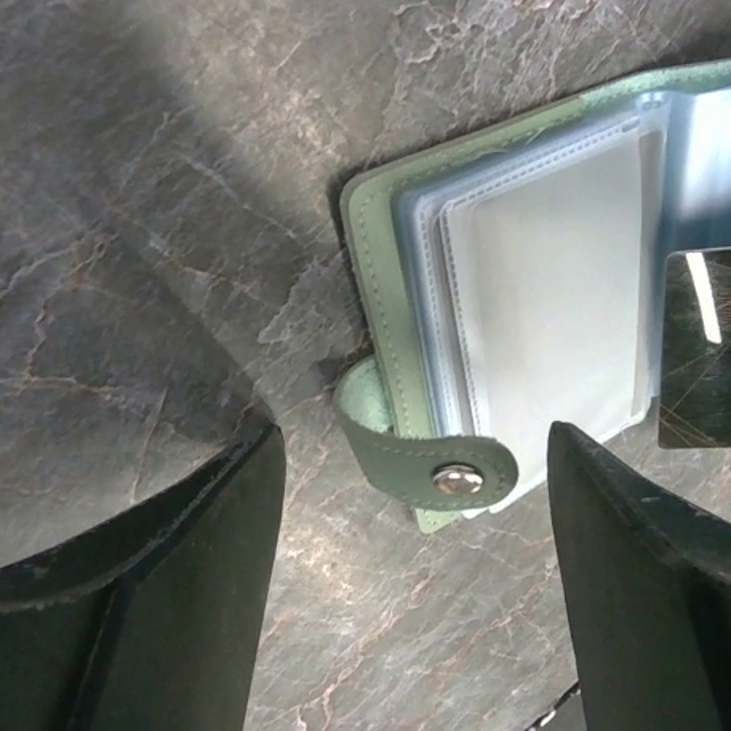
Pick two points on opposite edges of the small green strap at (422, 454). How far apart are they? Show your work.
Actual size ≈ 4.1 cm
Edges: (336, 396), (494, 503)
Size in pixels = √((494 − 336)² + (503 − 396)²) = 191 px
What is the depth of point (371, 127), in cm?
12.8
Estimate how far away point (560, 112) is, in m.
0.146
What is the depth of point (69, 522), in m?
0.136
